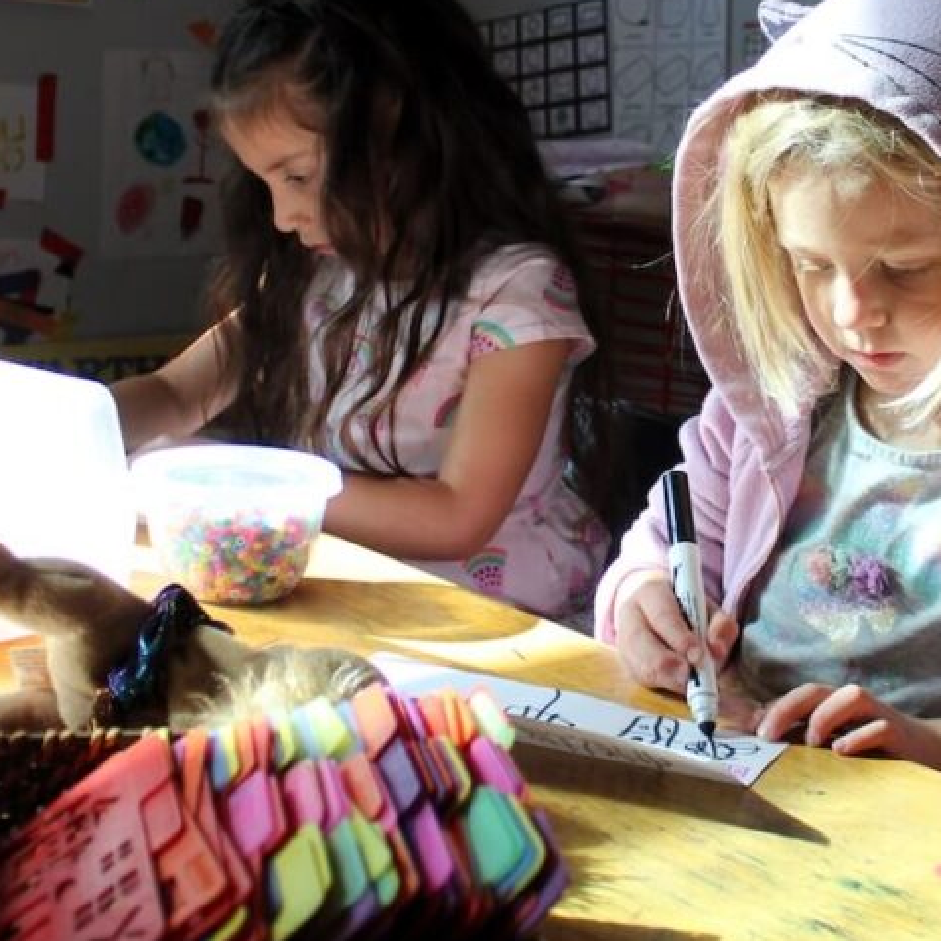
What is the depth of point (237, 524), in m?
1.282
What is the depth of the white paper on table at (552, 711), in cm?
105.9
